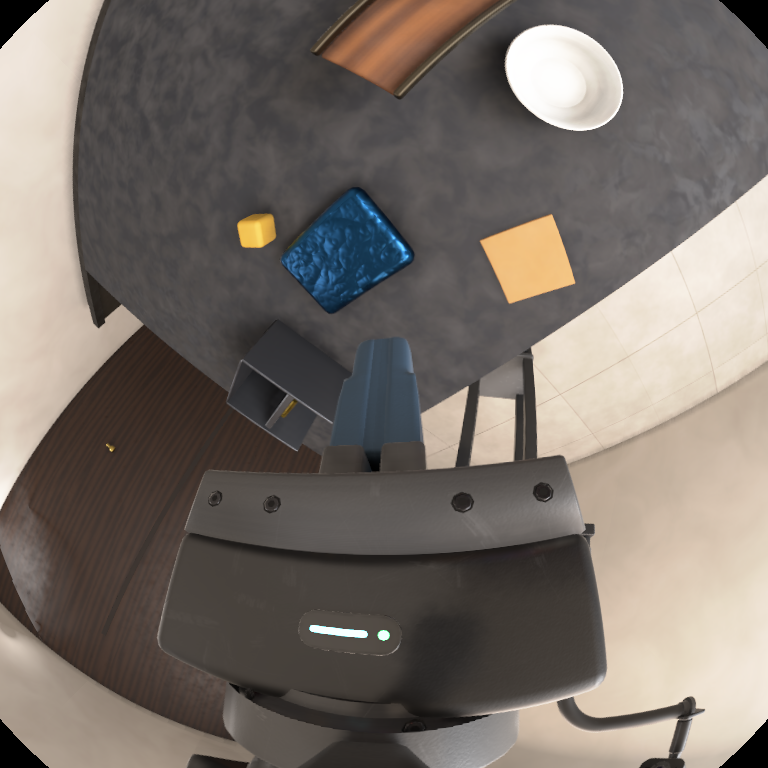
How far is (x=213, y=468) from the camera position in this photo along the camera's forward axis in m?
1.616

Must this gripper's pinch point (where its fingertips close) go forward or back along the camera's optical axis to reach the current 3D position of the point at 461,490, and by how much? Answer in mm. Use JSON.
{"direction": "back", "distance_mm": 70}

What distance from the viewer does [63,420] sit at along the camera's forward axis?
3.623 feet

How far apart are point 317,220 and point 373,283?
0.117 meters

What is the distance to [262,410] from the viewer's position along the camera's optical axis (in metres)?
0.644

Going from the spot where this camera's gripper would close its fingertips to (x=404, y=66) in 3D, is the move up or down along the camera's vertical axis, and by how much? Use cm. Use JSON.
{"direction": "up", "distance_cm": 25.9}

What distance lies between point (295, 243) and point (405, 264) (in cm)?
16.2

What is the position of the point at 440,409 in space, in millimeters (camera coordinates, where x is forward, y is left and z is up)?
(1690, -315, -142)

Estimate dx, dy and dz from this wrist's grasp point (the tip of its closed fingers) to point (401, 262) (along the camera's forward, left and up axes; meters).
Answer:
(0.242, -0.020, 0.151)

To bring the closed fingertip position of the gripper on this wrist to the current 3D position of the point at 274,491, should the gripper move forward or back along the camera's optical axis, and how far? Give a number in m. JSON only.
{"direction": "back", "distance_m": 0.064}

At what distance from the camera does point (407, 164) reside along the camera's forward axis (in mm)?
302

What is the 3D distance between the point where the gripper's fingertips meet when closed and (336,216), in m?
0.308

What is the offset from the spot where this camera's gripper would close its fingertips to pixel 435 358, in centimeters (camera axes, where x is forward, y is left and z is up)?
(37.6, -8.4, 3.8)

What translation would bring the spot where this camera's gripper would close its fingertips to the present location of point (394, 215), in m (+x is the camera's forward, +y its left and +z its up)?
(0.225, -0.011, 0.213)

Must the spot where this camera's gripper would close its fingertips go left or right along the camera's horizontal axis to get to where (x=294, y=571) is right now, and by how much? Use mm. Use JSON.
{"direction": "left", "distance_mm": 20}

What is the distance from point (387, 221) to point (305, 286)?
0.166 meters

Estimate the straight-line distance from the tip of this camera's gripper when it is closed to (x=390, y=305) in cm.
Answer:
34.9

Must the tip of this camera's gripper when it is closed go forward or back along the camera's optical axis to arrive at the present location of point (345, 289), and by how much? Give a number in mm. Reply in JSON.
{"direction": "forward", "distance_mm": 295}

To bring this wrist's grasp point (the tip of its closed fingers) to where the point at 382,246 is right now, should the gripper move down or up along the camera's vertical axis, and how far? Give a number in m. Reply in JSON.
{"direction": "up", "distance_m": 0.170}

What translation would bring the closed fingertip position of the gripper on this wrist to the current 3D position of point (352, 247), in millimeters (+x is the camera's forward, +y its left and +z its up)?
(244, 44, 175)
